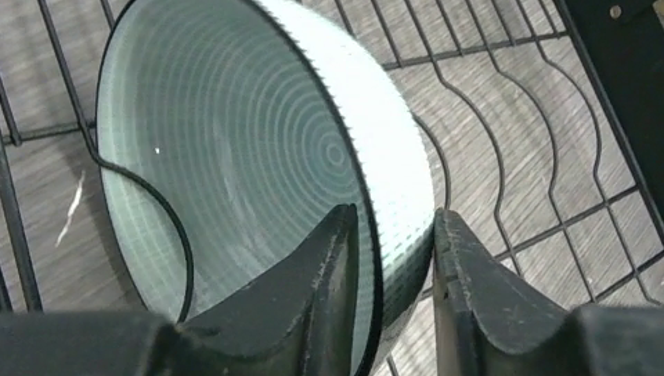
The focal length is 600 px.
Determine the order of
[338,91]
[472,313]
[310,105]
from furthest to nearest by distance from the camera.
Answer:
1. [310,105]
2. [338,91]
3. [472,313]

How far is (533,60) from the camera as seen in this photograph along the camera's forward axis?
31.5 cm

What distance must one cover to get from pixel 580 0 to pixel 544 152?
8.2 centimetres

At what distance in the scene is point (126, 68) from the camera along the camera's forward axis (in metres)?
0.177

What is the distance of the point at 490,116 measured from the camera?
0.954ft

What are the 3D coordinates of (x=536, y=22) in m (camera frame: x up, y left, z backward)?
(0.094, -0.116, -0.325)

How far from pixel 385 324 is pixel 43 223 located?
12.6 cm

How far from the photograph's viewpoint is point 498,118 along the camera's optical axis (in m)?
0.293

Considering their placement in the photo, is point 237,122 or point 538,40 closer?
point 237,122

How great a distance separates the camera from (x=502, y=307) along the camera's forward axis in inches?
3.34

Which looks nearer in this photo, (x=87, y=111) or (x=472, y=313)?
(x=472, y=313)

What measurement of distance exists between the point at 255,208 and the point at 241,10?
65mm

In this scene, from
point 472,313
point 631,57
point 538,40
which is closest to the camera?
point 472,313

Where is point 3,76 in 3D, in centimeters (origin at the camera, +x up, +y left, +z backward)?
(3.7, 10.6, -20.4)

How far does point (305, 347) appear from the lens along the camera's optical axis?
8.0 cm

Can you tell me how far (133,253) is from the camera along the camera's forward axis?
198 millimetres

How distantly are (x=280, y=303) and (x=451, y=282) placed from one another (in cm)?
2.8

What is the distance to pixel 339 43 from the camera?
0.438ft

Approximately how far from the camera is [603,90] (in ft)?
0.980

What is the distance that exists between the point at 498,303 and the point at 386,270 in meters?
0.035

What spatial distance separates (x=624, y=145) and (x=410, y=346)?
0.160 m

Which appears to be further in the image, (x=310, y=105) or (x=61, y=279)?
(x=61, y=279)

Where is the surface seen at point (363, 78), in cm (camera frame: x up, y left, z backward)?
(2.4, -0.7, -13.0)
